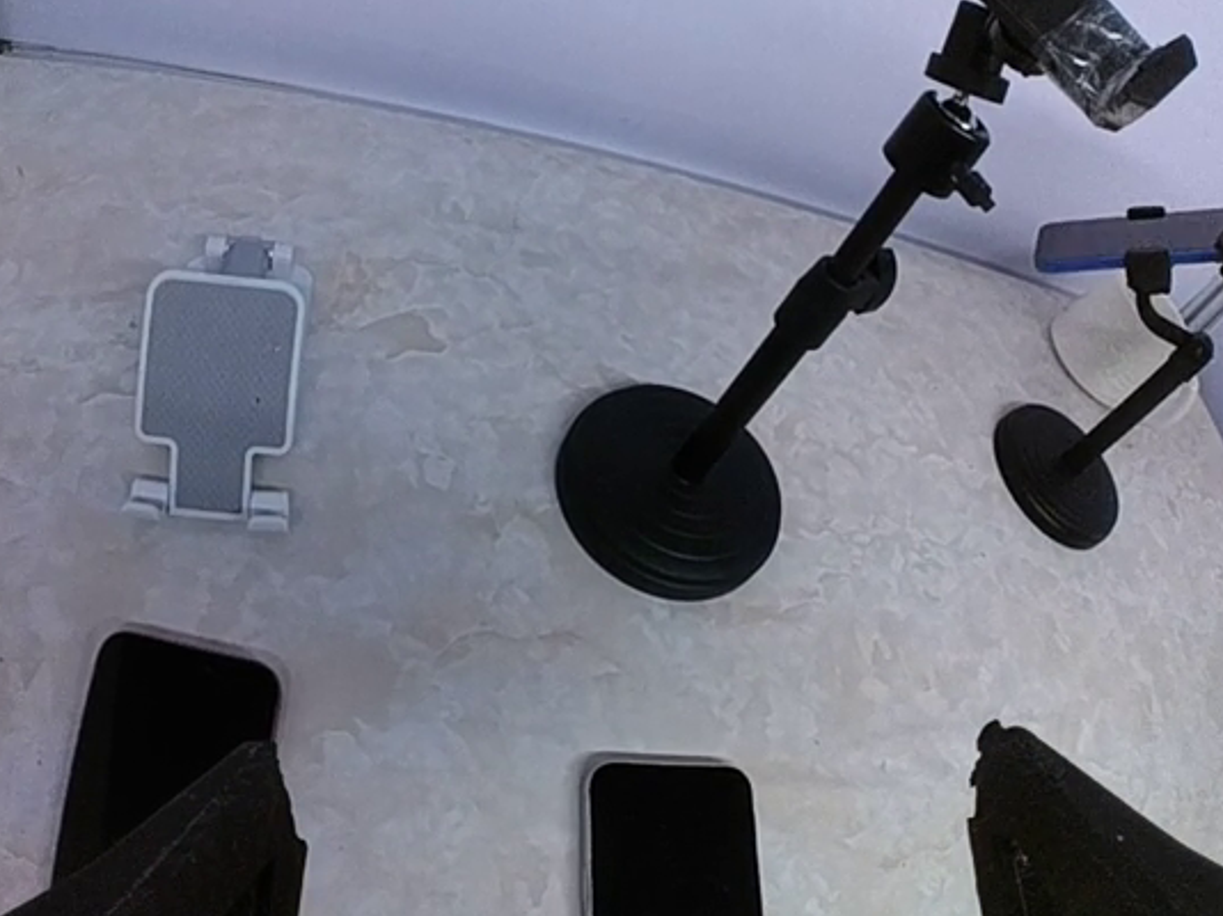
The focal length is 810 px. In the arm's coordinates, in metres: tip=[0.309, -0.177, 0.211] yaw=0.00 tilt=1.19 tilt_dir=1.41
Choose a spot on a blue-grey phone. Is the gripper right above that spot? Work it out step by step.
Blue-grey phone: pixel (1070, 246)
Where the gripper would land: (419, 895)
Gap right in the image ≈ 0.308 m
Gap up in the image ≈ 0.312 m
Image right, in the arm's axes = (cos(yaw), sin(yaw)) = (cos(0.00), sin(0.00)) = (1.000, 0.000)
Image up, in the arm's axes = (-sin(yaw), cos(yaw)) = (0.000, 1.000)
Move = gap right × image right + gap up × image up = 0.308 × (1.000, 0.000) + 0.312 × (0.000, 1.000) = (0.308, 0.312) m
Goal = tip + move = (0.309, -0.177) + (0.308, 0.312) = (0.617, 0.135) m
Length of the move = √(0.308² + 0.312²) = 0.438 m
Lined up (within 0.02 m)? 0.438 ≥ 0.02, so no
